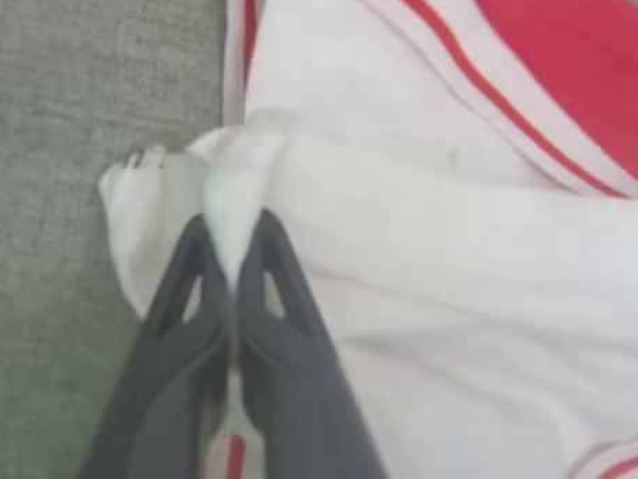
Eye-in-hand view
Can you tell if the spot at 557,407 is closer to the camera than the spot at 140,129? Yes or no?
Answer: no
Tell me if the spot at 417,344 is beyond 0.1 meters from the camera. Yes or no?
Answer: yes
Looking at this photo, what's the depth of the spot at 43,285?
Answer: It's about 0.12 meters away.
